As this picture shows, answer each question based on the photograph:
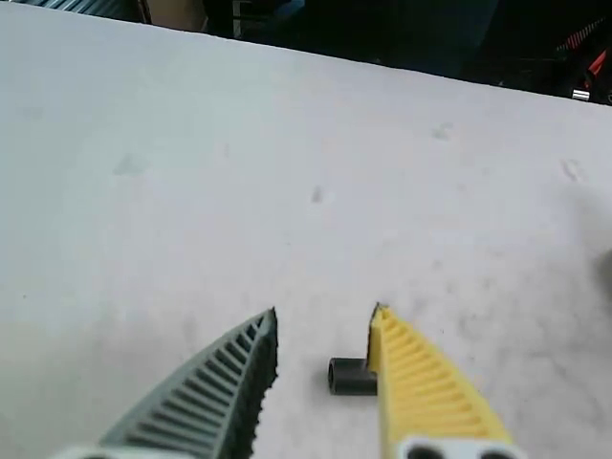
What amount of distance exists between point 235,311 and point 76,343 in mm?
77

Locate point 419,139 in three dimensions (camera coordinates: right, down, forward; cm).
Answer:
(9.1, -7.4, 34.7)

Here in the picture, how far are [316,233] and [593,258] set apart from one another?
18.4 cm

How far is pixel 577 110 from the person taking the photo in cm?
40.2

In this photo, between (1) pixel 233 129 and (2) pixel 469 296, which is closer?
(2) pixel 469 296

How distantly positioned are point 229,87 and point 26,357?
0.250 m

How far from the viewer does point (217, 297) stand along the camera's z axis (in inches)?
9.20

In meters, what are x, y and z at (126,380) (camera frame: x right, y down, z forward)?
(-0.083, 0.069, 0.200)

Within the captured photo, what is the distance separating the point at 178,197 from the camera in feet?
0.906

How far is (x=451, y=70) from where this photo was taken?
0.444 m

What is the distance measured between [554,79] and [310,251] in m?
0.560

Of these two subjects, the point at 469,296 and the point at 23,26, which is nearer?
the point at 469,296

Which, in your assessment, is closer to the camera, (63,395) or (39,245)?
(63,395)

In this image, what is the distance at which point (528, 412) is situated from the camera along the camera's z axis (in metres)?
0.214

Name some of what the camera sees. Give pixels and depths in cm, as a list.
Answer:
- loose black sleeve [351, 375]: 20.1 cm

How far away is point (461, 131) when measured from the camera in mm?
360

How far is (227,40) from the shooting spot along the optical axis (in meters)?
0.413

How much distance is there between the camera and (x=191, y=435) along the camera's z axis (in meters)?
0.080
